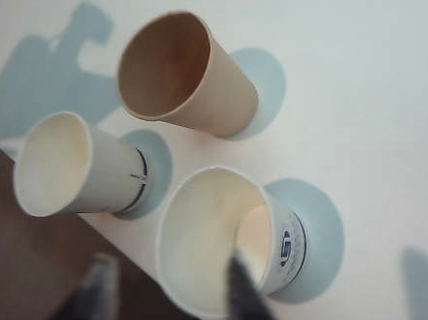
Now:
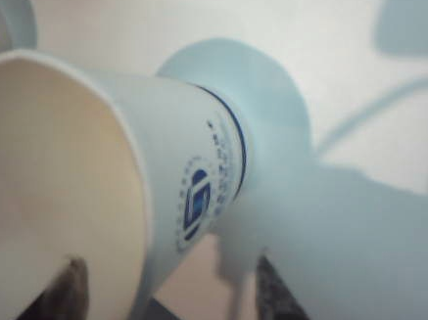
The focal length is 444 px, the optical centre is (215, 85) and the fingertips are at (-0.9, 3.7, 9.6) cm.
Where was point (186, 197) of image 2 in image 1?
[282, 240]
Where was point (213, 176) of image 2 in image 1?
[292, 240]
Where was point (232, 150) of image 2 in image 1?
[299, 234]
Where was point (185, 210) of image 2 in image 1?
[282, 247]
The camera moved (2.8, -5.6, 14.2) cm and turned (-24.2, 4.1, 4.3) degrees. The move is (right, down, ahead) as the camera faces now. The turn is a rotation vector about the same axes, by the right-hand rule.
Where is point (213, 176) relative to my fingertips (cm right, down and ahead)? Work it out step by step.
In image 1: (292, 240)
Lens distortion: small
With the camera's turn undone = (292, 240) rotated by (24.2, -4.1, -4.3) degrees = (260, 41)
Parallax in y = 41 - 176 = -135 px
Pixels from centre = 41 - 85 = -44 px
Depth = (focal length * move down - pixels from centre * move ahead) / parallax = (444 * (-5.6) - (-44) * 14.2) / (-135) = (-2486.4 - (-624.8)) / (-135) = -1861.6 / (-135) = 13.8 cm
Right of the camera = (x - centre x) * depth / focal length = (213 - 215) * 13.8 / 444 = -0.1 cm
Down from the camera = (y - centre y) * depth / focal length = (176 - 85) * 13.8 / 444 = 2.8 cm
Offset = (right, down, depth) - fingertips = (-0.1, 2.8, 13.8) - (-0.9, 3.7, 9.6) = (0.8, -0.9, 4.2) cm
Between the fingers? no
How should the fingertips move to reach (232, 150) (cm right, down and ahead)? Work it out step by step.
In image 1: (299, 234)
Lens distortion: small
With the camera's turn undone = (299, 234) rotated by (24.2, -4.1, -4.3) degrees = (266, 36)
Parallax in y = 36 - 150 = -114 px
Pixels from centre = 36 - 85 = -49 px
Depth = (focal length * move down - pixels from centre * move ahead) / parallax = (444 * (-5.6) - (-49) * 14.2) / (-114) = (-2486.4 - (-695.8)) / (-114) = -1790.6 / (-114) = 15.7 cm
Right of the camera = (x - centre x) * depth / focal length = (232 - 215) * 15.7 / 444 = 0.6 cm
Down from the camera = (y - centre y) * depth / focal length = (150 - 85) * 15.7 / 444 = 2.3 cm
Offset = (right, down, depth) - fingertips = (0.6, 2.3, 15.7) - (-0.9, 3.7, 9.6) = (1.5, -1.4, 6.1) cm
Between the fingers? no
